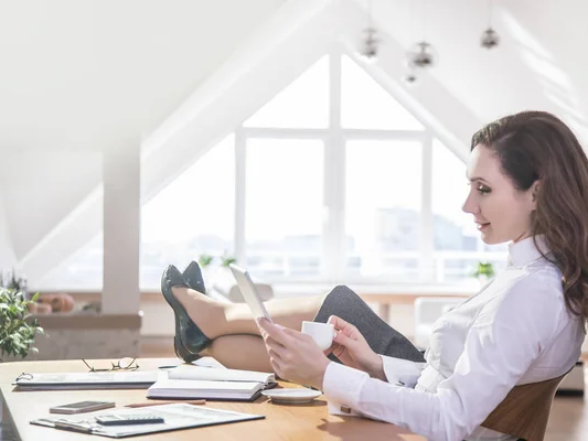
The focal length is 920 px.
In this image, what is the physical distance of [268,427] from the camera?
1.58 metres

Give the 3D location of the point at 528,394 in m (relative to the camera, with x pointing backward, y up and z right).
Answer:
(-1.74, -0.33, 0.45)

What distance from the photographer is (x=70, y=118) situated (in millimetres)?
5074

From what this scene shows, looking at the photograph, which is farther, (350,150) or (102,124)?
(350,150)

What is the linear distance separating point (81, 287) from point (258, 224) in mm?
1873

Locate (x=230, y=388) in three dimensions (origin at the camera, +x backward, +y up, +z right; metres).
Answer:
(-1.87, -0.34, -0.13)

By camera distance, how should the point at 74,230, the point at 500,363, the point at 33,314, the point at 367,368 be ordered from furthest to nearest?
the point at 74,230
the point at 33,314
the point at 367,368
the point at 500,363

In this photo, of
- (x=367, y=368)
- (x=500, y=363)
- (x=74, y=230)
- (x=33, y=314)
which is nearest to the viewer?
(x=500, y=363)

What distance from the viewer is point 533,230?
5.78 ft

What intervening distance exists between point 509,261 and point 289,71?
24.4 ft

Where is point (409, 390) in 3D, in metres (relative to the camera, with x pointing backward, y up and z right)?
(-1.68, -0.31, 0.21)

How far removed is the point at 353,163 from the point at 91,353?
4797mm

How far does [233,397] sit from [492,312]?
1.79ft

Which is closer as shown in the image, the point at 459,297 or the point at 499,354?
the point at 499,354

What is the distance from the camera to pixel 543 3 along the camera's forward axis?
19.5ft

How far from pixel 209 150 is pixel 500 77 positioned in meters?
3.09

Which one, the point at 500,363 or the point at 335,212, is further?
the point at 335,212

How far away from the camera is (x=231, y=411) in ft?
5.56

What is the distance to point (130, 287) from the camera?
514cm

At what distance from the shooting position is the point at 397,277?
9508 mm

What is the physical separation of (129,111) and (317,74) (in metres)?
4.43

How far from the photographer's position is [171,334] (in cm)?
860

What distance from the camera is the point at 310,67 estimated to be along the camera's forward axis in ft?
30.6
